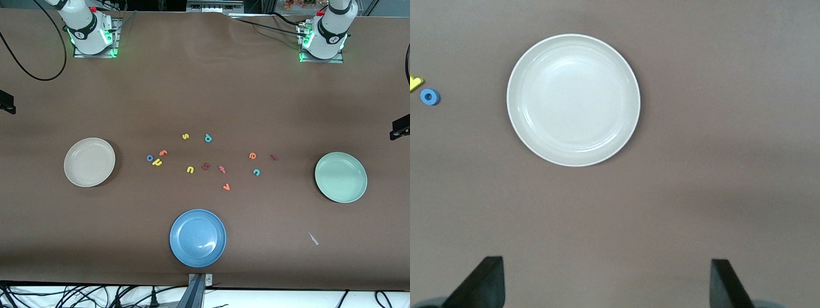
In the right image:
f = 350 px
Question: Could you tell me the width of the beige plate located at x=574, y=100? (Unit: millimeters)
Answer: About 201 millimeters.

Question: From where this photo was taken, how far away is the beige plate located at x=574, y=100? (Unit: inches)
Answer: About 21.4 inches.

